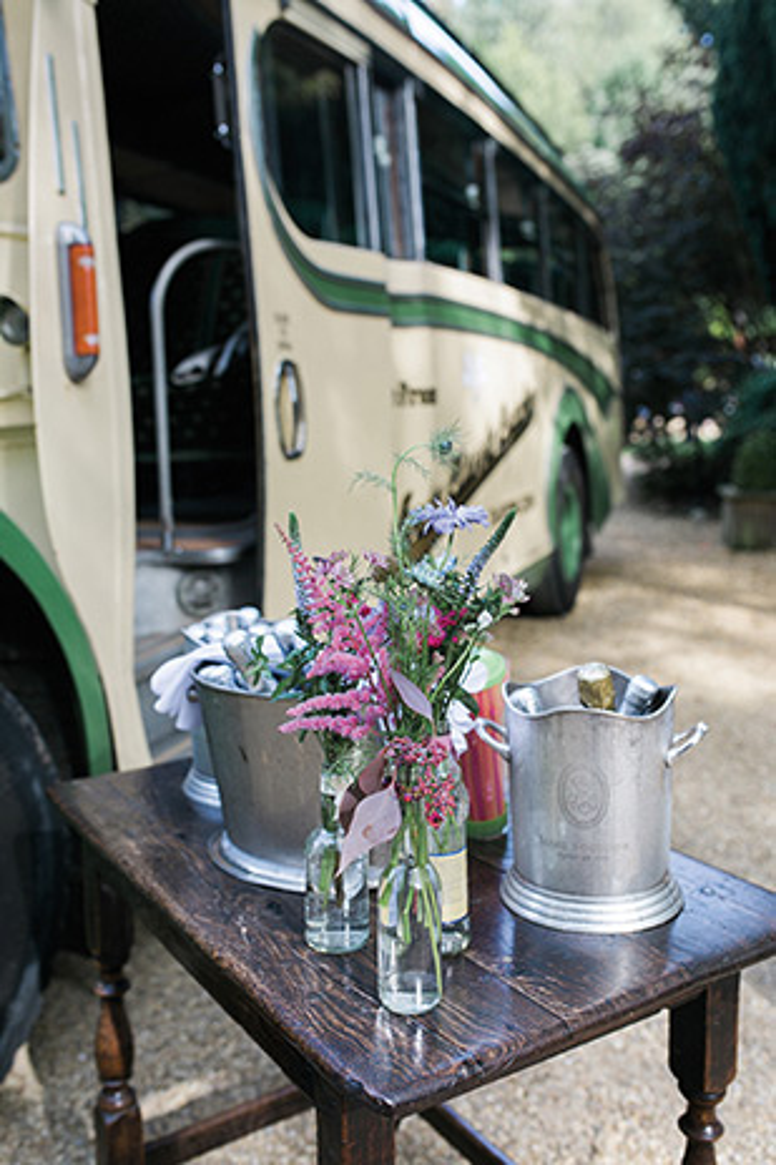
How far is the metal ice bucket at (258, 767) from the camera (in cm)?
151.8
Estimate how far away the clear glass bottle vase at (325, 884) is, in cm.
137.5
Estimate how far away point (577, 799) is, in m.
1.385
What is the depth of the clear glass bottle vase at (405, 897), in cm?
125.4
